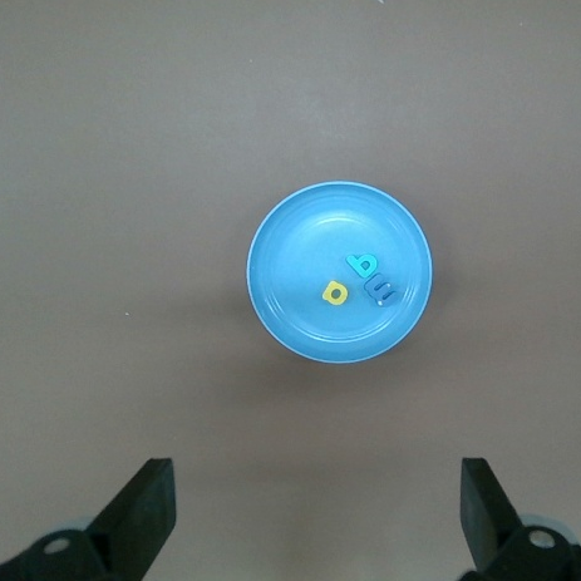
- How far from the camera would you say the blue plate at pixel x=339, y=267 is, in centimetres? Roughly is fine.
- 54 cm
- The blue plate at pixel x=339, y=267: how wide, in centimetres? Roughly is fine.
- 20 cm
